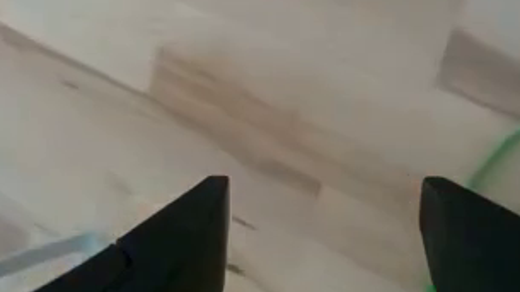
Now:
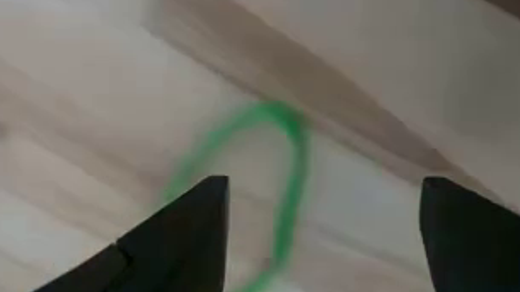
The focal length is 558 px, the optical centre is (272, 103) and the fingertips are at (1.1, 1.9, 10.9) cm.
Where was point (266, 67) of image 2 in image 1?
out of view
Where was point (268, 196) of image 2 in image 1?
out of view
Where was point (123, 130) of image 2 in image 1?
[413, 168]
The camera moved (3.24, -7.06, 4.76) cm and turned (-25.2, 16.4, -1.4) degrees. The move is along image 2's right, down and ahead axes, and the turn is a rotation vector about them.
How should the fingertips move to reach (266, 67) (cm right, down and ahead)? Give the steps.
In image 1: out of view, so can't triangulate
Depth by eye ≈ 12.5 cm
Right of the camera = (x − centre x) × depth ÷ focal length = (266 − 272) × 12.5 ÷ 558 = -0.1 cm
Down from the camera = (y − centre y) × depth ÷ focal length = (67 − 103) × 12.5 ÷ 558 = -0.8 cm
From the fingertips = (right, down, depth) − fingertips = (-0.1, -0.8, 12.5) − (1.1, 1.9, 10.9) = (-1.2, -2.7, 1.6) cm
Is that point where the fingertips would close? no
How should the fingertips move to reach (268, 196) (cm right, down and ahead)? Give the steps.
In image 1: out of view, so can't triangulate
Depth by eye ≈ 14.0 cm
Right of the camera = (x − centre x) × depth ÷ focal length = (268 − 272) × 14.0 ÷ 558 = -0.1 cm
Down from the camera = (y − centre y) × depth ÷ focal length = (196 − 103) × 14.0 ÷ 558 = 2.3 cm
From the fingertips = (right, down, depth) − fingertips = (-0.1, 2.3, 14.0) − (1.1, 1.9, 10.9) = (-1.2, 0.4, 3.1) cm
Is that point where the fingertips would close? no
